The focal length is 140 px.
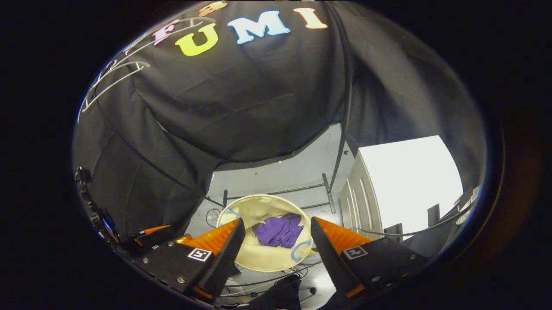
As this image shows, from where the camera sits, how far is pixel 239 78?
765 millimetres

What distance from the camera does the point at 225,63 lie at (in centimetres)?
67.2

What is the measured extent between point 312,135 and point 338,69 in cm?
74.0

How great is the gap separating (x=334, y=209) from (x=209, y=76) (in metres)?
1.34

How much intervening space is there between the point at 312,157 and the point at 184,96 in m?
1.18

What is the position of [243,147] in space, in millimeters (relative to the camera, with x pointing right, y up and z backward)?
(-293, 109, -1158)

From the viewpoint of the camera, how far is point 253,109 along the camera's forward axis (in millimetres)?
935

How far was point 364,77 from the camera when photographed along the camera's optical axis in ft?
2.24

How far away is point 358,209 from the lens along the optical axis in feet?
1.52

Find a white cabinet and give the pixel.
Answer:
(405, 181)

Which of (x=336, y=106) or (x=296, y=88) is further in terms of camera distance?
(x=336, y=106)

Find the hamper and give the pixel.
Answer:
(258, 258)

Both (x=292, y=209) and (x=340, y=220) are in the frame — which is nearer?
(x=292, y=209)

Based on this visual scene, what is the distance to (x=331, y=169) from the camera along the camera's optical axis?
1.02m

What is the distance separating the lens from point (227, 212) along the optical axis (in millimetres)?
526

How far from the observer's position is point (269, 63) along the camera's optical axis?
72.3cm

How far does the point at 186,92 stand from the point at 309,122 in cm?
104.3

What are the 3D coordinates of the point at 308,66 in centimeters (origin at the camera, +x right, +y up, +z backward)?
(23.0, 75.4, -76.7)

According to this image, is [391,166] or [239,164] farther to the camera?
[239,164]
